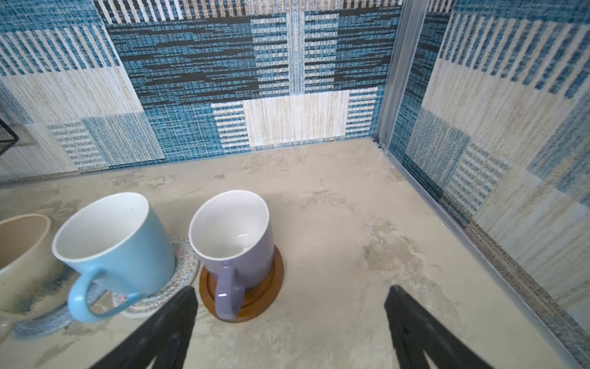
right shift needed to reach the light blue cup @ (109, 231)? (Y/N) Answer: N
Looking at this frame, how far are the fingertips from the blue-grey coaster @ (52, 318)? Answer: 341 mm
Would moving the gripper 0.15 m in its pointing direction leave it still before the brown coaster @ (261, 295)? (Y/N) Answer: N
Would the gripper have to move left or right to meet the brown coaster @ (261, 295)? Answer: Left
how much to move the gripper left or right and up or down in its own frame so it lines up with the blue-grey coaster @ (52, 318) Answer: 286 mm to the left; 162 mm down
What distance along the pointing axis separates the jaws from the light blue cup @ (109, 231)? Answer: 138 mm
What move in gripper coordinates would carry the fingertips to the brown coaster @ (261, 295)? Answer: 35 mm to the left; 143 mm down; 108 mm forward
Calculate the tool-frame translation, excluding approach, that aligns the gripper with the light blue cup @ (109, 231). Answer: 216 mm to the left; 74 mm down
